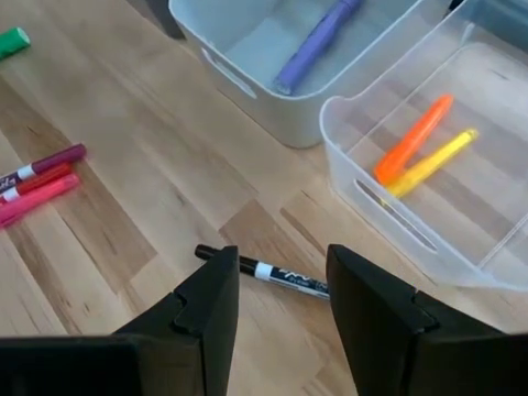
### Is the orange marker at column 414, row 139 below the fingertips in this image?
No.

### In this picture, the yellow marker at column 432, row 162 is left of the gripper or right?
Right.

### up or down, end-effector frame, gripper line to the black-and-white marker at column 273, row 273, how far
Down 8.0 centimetres.

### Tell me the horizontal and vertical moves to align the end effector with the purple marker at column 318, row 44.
Right 4.4 centimetres; up 7.2 centimetres.

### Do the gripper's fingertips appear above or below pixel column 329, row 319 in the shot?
Above.

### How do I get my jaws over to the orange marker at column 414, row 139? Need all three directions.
Right 10.7 centimetres; up 0.5 centimetres; forward 16.3 centimetres.

